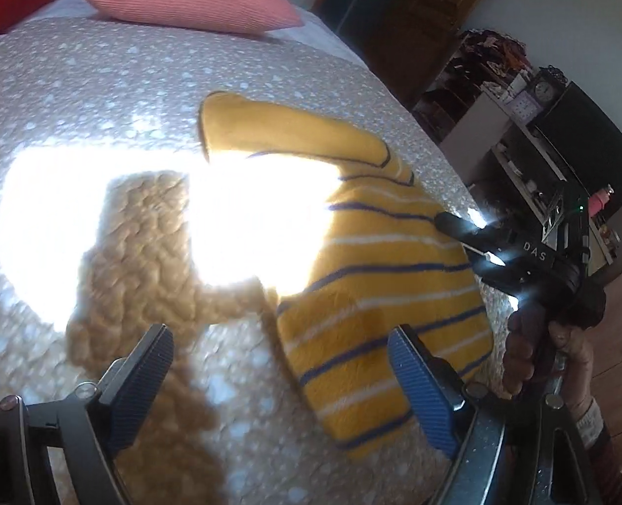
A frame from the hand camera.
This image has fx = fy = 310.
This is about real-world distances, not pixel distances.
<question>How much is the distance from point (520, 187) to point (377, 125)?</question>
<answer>Around 126.3 centimetres.</answer>
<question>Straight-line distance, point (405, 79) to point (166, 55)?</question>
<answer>Around 255.8 centimetres.</answer>
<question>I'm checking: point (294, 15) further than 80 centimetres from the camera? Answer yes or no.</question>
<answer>No.</answer>
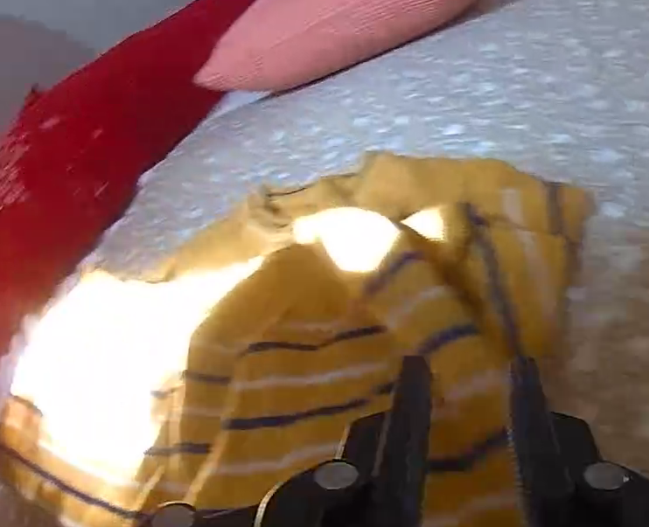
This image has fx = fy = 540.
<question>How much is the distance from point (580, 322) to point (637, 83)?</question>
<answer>Around 22.5 centimetres.</answer>
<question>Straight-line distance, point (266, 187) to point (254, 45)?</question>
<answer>Around 27.8 centimetres.</answer>
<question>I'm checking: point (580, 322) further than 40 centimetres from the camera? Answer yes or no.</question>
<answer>No.</answer>
